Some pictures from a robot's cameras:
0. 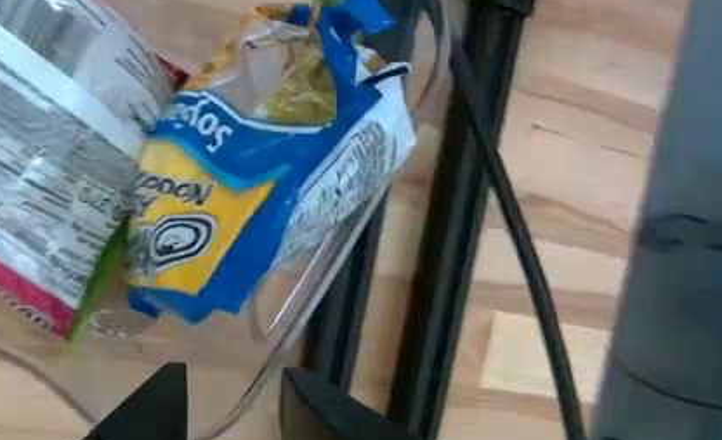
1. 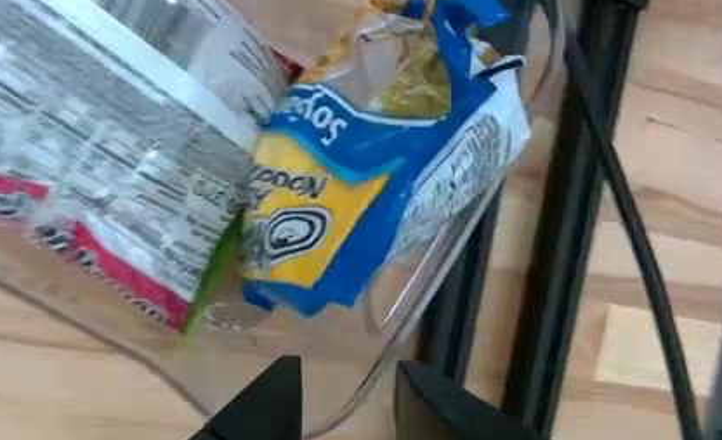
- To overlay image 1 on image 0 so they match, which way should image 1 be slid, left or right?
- left
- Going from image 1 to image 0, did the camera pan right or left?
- right
